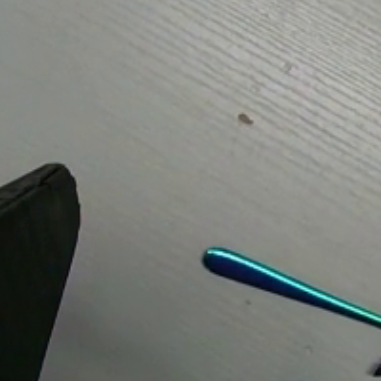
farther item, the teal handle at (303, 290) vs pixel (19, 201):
teal handle at (303, 290)
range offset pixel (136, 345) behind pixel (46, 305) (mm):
192
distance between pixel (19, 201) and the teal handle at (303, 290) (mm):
224
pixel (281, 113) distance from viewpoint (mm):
330
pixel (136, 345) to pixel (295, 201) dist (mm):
91
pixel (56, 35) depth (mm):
326
